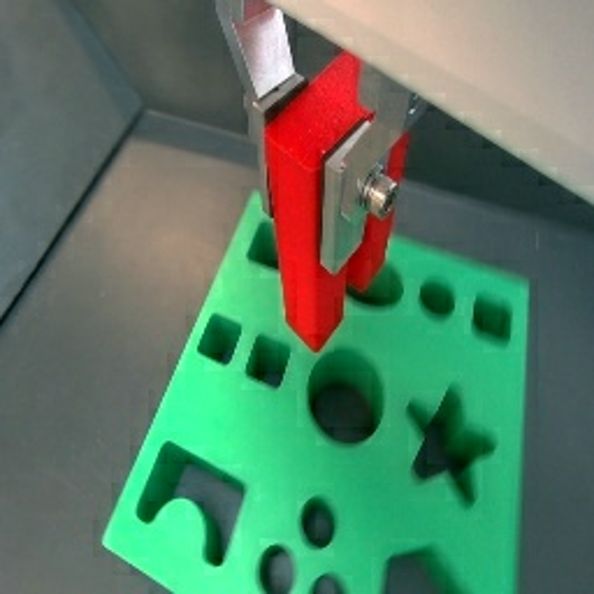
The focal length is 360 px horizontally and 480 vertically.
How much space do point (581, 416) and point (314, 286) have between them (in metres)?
0.257

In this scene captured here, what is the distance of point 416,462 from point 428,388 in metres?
0.053

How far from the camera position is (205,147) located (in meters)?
0.421

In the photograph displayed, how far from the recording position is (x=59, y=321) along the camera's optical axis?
1.106ft

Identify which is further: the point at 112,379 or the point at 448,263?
the point at 112,379

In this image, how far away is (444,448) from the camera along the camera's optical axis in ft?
0.881

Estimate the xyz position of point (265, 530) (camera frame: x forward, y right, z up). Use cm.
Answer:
(21.5, -1.5, -10.4)

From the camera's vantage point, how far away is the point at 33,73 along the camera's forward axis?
374 millimetres

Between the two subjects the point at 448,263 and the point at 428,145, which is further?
the point at 428,145

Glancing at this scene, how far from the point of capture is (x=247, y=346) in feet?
0.862

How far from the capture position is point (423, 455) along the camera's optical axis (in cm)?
26.9

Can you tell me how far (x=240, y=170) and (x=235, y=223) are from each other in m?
0.057

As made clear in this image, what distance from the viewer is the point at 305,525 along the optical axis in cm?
24.3

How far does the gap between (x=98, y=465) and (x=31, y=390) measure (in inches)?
3.44

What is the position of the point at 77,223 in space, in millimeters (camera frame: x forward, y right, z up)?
(384, -227, 58)

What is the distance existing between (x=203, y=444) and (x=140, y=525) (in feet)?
0.165

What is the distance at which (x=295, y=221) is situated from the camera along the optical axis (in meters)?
0.139

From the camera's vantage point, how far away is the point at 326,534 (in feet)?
0.790

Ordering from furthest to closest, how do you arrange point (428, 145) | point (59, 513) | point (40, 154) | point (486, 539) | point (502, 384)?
point (40, 154)
point (428, 145)
point (59, 513)
point (502, 384)
point (486, 539)

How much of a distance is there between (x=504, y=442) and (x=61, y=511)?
316 mm

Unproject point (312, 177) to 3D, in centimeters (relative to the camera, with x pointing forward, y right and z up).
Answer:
(11.8, 0.7, 2.9)

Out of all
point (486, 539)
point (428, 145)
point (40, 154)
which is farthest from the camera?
point (40, 154)

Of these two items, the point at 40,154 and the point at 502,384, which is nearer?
the point at 502,384
